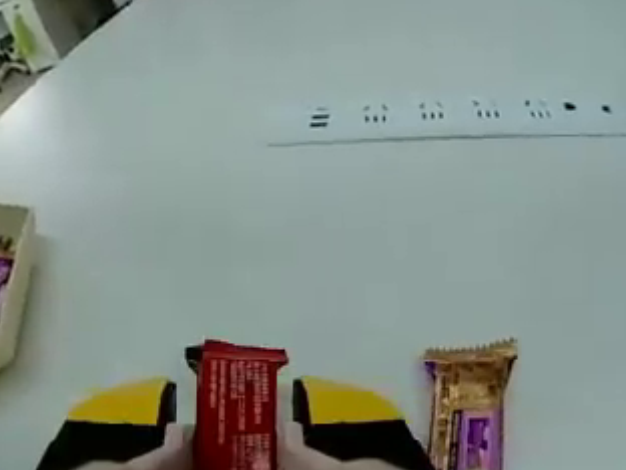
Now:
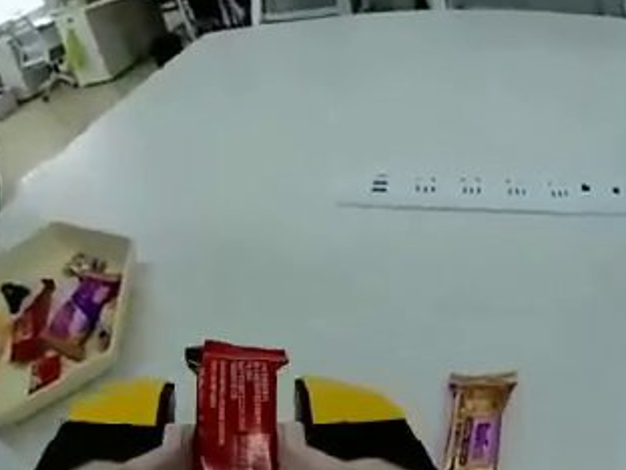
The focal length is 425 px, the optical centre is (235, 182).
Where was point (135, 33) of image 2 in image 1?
[83, 13]
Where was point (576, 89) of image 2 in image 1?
[543, 11]
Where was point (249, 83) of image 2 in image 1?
[179, 35]
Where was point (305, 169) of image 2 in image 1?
[234, 112]
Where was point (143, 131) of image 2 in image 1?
[66, 97]
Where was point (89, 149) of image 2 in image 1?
[12, 123]
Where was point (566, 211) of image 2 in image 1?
[548, 133]
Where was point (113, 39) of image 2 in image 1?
[61, 21]
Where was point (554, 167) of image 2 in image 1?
[526, 87]
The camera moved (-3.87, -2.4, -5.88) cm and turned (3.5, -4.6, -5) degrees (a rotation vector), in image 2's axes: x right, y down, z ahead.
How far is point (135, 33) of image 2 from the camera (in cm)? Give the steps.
Same point in image 1: (83, 13)
Lens distortion: too large to triangulate
Estimated depth: about 390.3 cm
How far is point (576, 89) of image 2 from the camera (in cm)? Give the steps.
Same point in image 1: (543, 11)
Lens distortion: too large to triangulate
Estimated depth: about 40.5 cm
